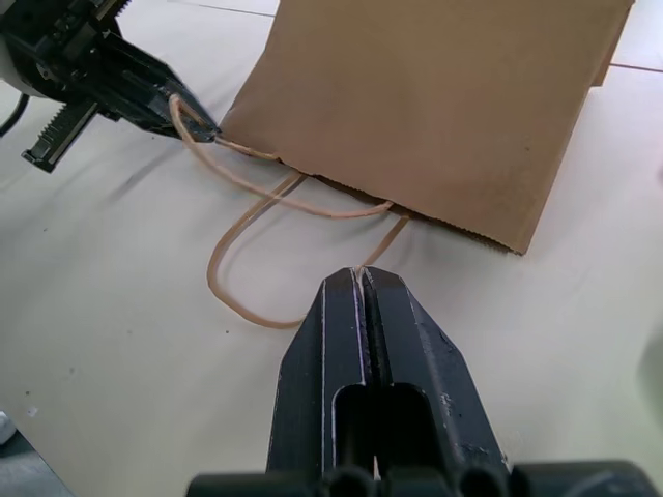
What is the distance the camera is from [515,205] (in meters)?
0.191

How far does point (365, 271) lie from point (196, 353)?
137 millimetres

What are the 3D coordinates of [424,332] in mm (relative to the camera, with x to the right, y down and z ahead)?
(17, 15, 71)

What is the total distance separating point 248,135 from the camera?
0.253 metres

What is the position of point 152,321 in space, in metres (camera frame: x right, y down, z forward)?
(-0.089, 0.038, 0.210)

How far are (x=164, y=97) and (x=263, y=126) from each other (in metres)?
0.060

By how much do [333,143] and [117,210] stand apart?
0.146 meters

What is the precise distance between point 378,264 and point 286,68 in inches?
5.67

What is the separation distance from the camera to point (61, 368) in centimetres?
20.3

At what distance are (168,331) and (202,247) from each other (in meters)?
0.052

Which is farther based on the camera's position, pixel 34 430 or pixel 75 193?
pixel 75 193

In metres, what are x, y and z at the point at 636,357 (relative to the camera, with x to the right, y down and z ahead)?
(0.125, 0.044, 0.164)

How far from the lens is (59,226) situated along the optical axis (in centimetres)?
26.3

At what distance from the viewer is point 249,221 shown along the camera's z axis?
0.789ft

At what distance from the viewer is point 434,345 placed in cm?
6.9

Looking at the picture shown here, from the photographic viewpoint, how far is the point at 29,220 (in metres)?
0.271

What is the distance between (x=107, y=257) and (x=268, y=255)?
100 mm

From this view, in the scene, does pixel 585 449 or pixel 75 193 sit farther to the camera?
pixel 75 193

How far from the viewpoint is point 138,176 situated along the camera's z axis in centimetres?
27.9

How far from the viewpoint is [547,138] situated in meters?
0.194
